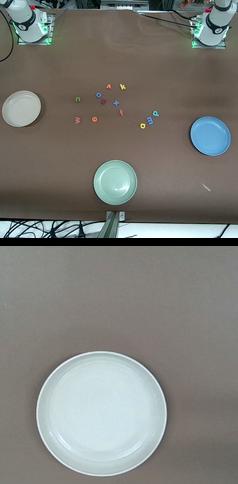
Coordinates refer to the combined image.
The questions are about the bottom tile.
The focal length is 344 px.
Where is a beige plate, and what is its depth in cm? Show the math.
Location: (102, 412)
Edges: (36, 414), (167, 414)
Apparent span = 167 - 36 = 131 px
Real span ≈ 19.9 cm
Depth = focal length × real span / apparent span = 344 × 19.9 / 131 = 52.3 cm
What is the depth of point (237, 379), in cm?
53.2
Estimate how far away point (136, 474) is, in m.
0.570
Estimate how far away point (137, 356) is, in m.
0.524
